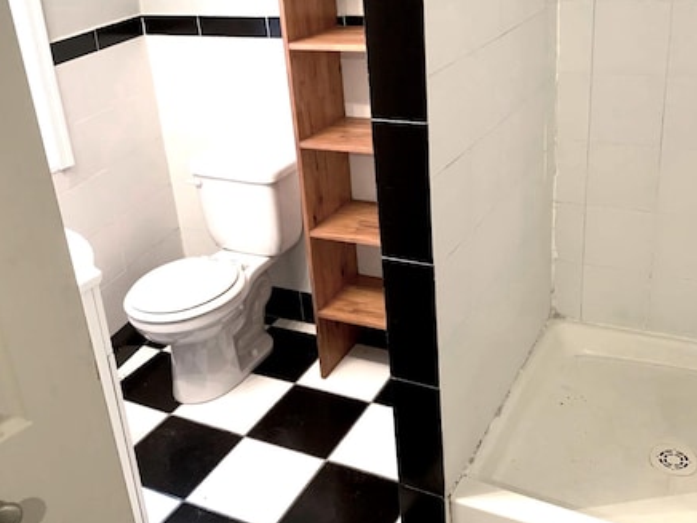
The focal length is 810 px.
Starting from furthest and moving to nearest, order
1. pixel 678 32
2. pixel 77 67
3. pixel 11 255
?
pixel 77 67, pixel 678 32, pixel 11 255

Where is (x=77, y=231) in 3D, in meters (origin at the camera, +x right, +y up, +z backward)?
(-0.88, 0.10, -2.65)

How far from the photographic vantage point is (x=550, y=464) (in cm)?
202

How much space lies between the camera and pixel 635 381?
7.50ft

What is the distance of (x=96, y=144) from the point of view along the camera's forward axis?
8.78 ft

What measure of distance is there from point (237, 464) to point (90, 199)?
1.01 metres

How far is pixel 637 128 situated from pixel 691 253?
0.39 m

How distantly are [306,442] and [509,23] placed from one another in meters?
1.33

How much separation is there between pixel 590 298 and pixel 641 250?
0.23m

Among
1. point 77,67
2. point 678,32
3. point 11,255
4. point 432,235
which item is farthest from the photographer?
point 77,67

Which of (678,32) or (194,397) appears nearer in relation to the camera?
(678,32)

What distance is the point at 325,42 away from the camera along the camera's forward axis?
2.25 meters

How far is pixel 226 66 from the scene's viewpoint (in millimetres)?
2703

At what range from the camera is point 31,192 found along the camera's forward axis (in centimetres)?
96

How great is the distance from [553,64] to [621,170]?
1.16 feet

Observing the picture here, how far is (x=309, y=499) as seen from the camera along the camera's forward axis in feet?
7.18

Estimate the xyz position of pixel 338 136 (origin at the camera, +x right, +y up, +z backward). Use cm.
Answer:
(-3, 38, -242)

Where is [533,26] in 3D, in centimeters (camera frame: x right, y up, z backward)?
(46, 58, -196)

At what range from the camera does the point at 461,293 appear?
172 centimetres

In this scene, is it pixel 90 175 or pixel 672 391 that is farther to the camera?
pixel 90 175

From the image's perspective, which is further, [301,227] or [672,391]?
[301,227]

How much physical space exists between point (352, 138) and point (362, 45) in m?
0.32

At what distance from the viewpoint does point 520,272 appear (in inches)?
83.7
